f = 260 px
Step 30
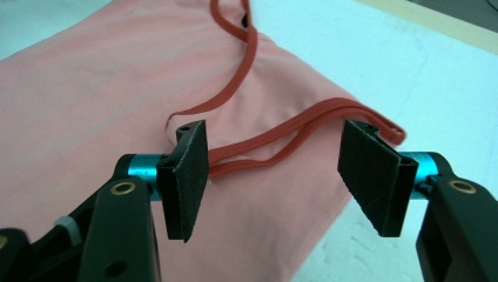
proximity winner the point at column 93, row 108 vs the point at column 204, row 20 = the point at column 93, row 108
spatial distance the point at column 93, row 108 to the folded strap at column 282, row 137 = 155mm
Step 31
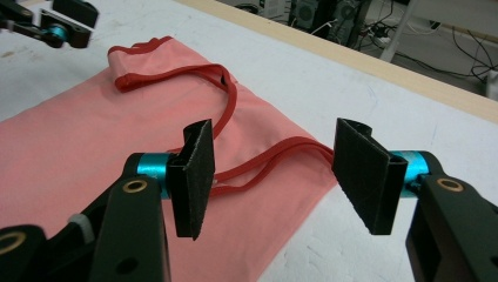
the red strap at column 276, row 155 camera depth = 234mm
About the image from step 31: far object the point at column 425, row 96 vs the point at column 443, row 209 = the point at column 425, row 96
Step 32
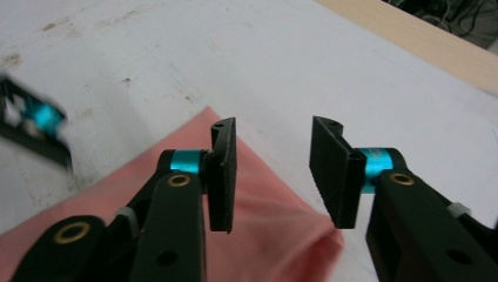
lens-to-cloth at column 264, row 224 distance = 181mm
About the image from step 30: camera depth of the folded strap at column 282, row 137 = 189mm
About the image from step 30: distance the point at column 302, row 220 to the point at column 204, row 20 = 231mm
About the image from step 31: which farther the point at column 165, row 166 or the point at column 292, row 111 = the point at column 292, row 111
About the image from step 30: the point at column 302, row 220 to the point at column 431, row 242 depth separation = 95mm
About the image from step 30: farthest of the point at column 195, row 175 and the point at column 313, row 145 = the point at column 313, row 145
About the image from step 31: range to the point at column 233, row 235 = 204mm
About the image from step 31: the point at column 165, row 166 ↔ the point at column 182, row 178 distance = 9mm
